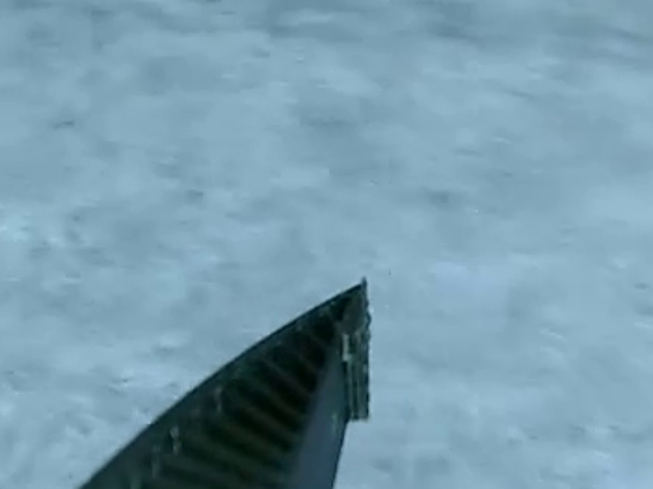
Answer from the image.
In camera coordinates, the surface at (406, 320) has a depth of 0.192 m.
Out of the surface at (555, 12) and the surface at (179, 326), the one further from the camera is the surface at (179, 326).
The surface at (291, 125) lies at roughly 0.178 m from the camera.
